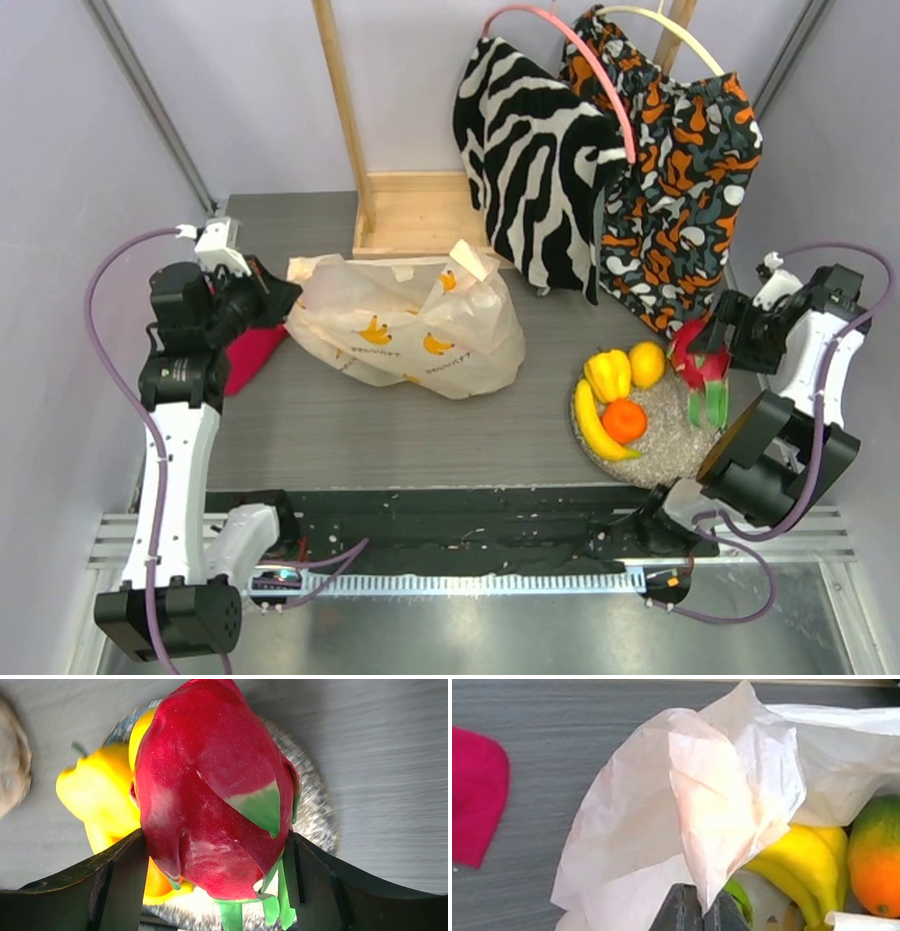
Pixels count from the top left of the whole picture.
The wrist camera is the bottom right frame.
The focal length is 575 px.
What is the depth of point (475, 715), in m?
0.436
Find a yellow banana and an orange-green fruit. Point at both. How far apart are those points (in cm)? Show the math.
Yellow banana: pixel (801, 861), depth: about 43.0 cm
Orange-green fruit: pixel (889, 856), depth: about 41.7 cm
Gap across the image: about 6.2 cm
Depth gap = 43.0 - 41.7 = 1.3 cm
Distance = sqrt(gap across the image^2 + depth gap^2) = sqrt(6.2^2 + 1.3^2) = 6.3 cm
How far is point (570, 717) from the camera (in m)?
0.465
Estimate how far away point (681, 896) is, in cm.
13.8
